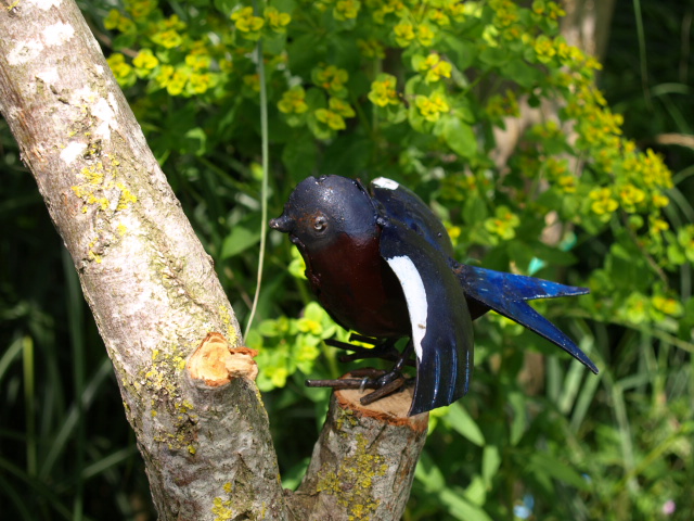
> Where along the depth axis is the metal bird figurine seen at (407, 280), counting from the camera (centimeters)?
Around 55.1 centimeters
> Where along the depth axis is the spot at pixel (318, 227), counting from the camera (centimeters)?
Around 56.7 centimeters
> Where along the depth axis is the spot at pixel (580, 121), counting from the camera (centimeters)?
Around 78.4 centimeters
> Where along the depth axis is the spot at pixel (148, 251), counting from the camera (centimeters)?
Around 55.2 centimeters
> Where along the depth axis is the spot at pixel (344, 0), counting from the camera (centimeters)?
Around 70.5 centimeters
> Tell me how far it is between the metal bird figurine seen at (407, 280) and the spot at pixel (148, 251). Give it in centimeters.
Around 12.1 centimeters
